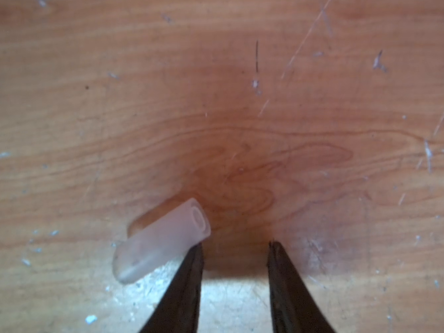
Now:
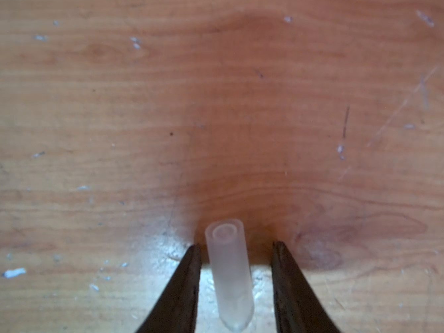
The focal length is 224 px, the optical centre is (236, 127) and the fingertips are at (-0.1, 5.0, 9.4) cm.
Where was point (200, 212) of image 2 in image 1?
[126, 165]
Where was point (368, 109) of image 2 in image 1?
[276, 41]
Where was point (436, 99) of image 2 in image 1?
[339, 24]
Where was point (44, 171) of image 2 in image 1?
out of view
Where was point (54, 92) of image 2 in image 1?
out of view
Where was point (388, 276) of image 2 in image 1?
[324, 209]
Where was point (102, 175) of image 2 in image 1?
[21, 139]
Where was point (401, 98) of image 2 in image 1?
[305, 27]
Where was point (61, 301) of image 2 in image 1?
out of view
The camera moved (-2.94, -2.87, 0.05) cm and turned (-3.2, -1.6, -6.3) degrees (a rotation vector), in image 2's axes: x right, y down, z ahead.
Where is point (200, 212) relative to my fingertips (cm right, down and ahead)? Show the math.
Same point in image 1: (126, 165)
Lens distortion: small
With the camera's turn undone = (126, 165) rotated by (3.2, 1.6, 6.3) degrees = (132, 140)
Disparity in y = 140 - 212 = -72 px
Pixels from centre = 140 - 127 = 13 px
Depth = (focal length * move down - pixels from centre * move ahead) / disparity = (224 * (-2.87) - 13 * 0.05) / (-72) = (-642.88 - 0.65) / (-72) = -643.53 / (-72) = 8.9 cm
Right of the camera: about -1.5 cm
Down from the camera: about 3.2 cm
From the fingertips = (right, down, depth) - fingertips = (-1.5, 3.2, 8.9) - (-0.1, 5.0, 9.4) = (-1.4, -1.8, -0.5) cm
Is that point where the fingertips would close? no
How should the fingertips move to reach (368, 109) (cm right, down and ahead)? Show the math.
Same point in image 1: (276, 41)
Lens distortion: small
With the camera's turn undone = (276, 41) rotated by (3.2, 1.6, 6.3) degrees = (294, 31)
Disparity in y = 31 - 109 = -78 px
Pixels from centre = 31 - 127 = -96 px
Depth = (focal length * move down - pixels from centre * move ahead) / disparity = (224 * (-2.87) - (-96) * 0.05) / (-78) = (-642.88 - (-4.8)) / (-78) = -638.08 / (-78) = 8.2 cm
Right of the camera = (x - centre x) * depth / focal length = (368 - 236) * 8.2 / 224 = 4.8 cm
Down from the camera = (y - centre y) * depth / focal length = (109 - 127) * 8.2 / 224 = -0.7 cm
From the fingertips = (right, down, depth) - fingertips = (4.8, -0.7, 8.2) - (-0.1, 5.0, 9.4) = (4.9, -5.7, -1.2) cm
Is that point where the fingertips would close? no
